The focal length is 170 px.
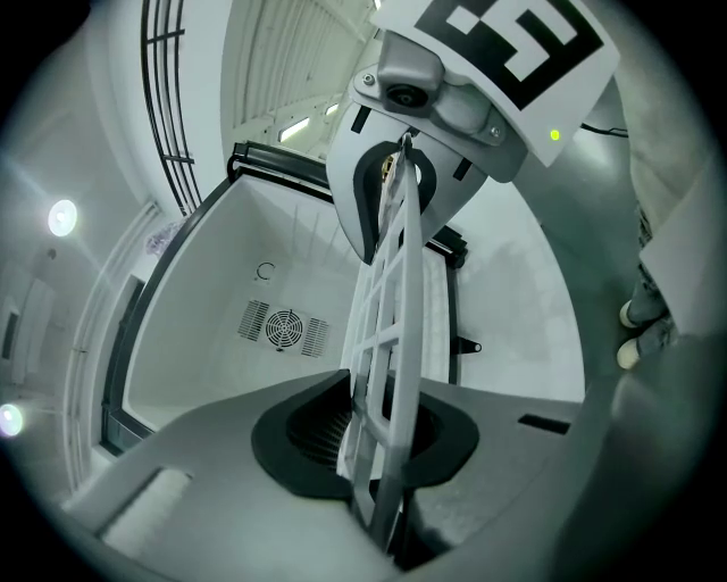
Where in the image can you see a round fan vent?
(282, 330)

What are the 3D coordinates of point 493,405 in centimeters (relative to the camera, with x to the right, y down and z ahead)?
(4.9, 4.3, 4.7)

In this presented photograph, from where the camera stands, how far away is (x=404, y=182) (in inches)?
4.36

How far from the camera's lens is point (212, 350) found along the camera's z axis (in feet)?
0.929

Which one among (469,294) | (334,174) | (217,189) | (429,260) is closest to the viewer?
(334,174)

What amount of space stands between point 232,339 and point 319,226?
0.995 feet

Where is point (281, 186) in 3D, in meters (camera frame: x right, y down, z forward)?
(-0.135, -0.172, 0.248)

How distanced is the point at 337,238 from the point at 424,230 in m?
0.245

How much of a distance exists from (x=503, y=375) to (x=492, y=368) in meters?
0.021

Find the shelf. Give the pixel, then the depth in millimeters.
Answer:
(394,330), 78 millimeters

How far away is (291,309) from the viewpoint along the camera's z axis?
379 mm

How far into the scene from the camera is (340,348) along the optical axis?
1.296 ft

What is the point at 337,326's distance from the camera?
1.350 feet

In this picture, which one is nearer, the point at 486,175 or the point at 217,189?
the point at 486,175

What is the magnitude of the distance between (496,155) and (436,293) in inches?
10.55

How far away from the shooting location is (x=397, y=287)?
0.106 m

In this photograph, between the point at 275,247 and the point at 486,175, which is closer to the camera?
the point at 486,175

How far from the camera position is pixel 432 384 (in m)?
0.074

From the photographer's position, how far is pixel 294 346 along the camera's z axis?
0.358 meters
